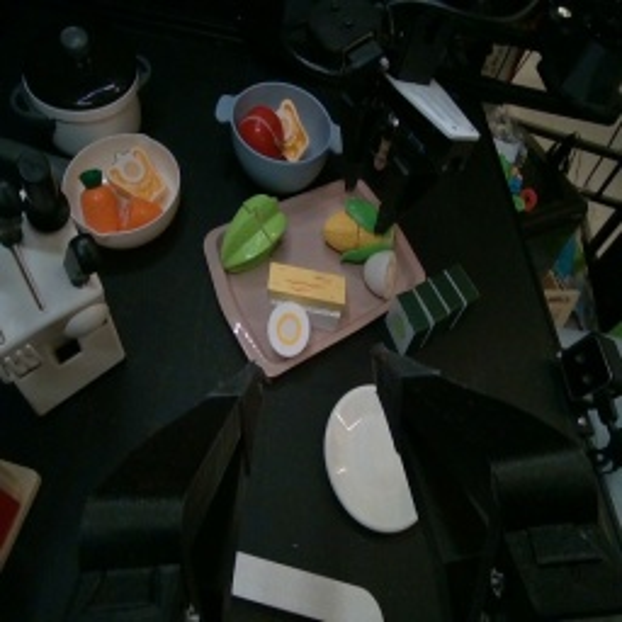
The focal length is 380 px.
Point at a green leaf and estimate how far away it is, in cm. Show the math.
Position in the image: (253, 232)
Endpoints: (231, 220), (272, 249)
Size in the image = √((272 - 231)² + (249 - 220)²) = 50 px
Actual size ≈ 4.9 cm
Depth = focal length × actual size / size in the image = 380 × 4.9 / 50 = 37.2 cm
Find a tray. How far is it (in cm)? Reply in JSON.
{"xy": [246, 300], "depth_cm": 39.2}
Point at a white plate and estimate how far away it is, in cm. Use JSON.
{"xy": [377, 455], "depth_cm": 34.4}
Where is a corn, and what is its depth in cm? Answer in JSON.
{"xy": [355, 236], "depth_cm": 42.2}
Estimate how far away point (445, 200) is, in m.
0.516
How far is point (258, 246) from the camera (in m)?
0.395
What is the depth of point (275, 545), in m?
0.305
